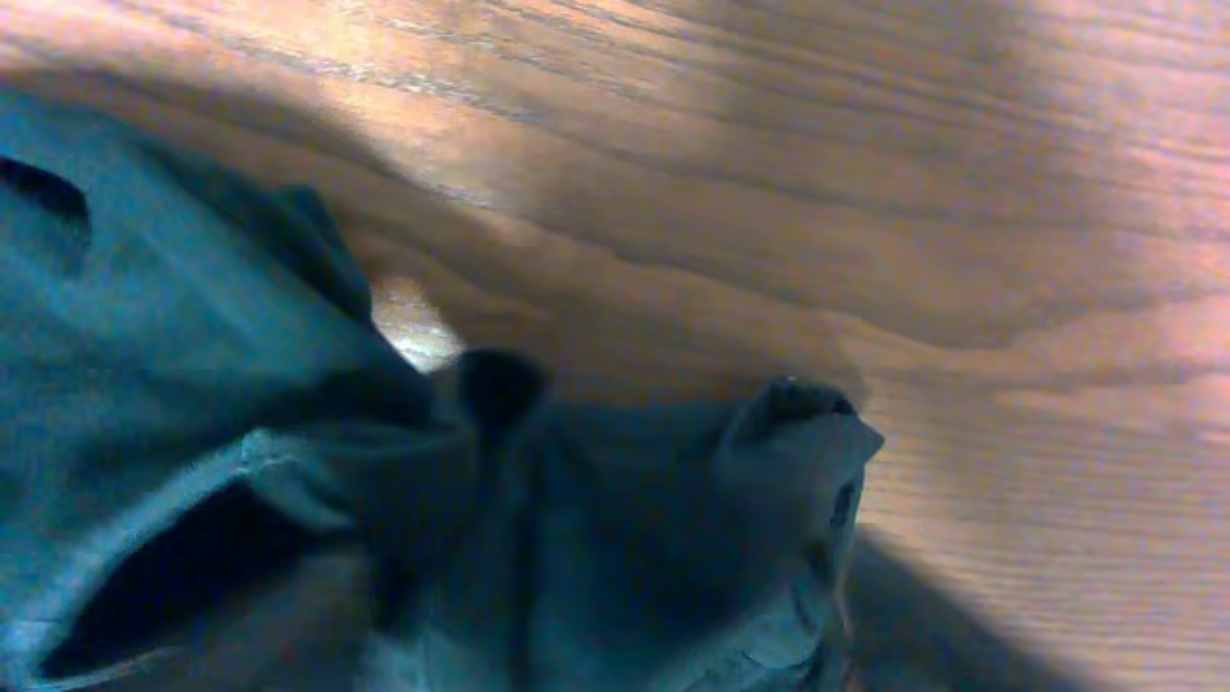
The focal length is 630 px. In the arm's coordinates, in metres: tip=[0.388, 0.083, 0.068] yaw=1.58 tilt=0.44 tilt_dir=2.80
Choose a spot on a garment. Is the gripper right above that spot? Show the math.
Garment: at (608, 544)
Where the gripper would land: (569, 478)
Error right in the image ≈ 0.008 m
Error up in the image ≈ -0.013 m
Image right, in the arm's axes = (cos(yaw), sin(yaw)) = (cos(1.58), sin(1.58)) = (-0.009, 1.000)
Image up, in the arm's axes = (-sin(yaw), cos(yaw)) = (-1.000, -0.009)
Move = error right × image right + error up × image up = 0.008 × (-0.009, 1.000) + (-0.013) × (-1.000, -0.009) = (0.013, 0.008) m
Goal = tip + move = (0.388, 0.083) + (0.013, 0.008) = (0.401, 0.091) m
Distance to move = √(0.013² + 0.008²) = 0.015 m
Lined up (within 0.02 m)? 0.015 < 0.02, so yes
